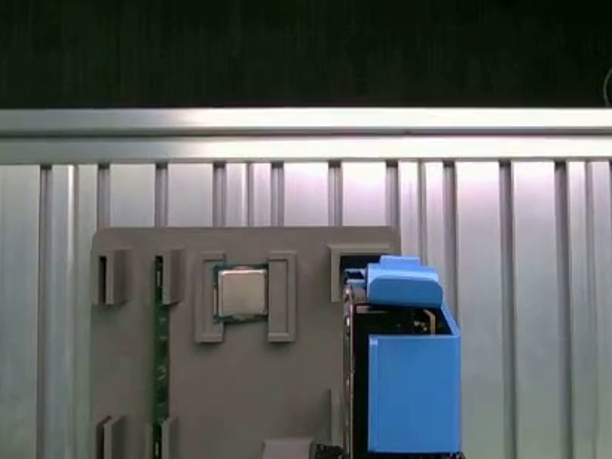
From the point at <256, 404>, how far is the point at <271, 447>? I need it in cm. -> 2.9 cm
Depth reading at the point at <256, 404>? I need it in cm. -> 39.4 cm
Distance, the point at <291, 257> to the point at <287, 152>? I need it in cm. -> 7.3 cm
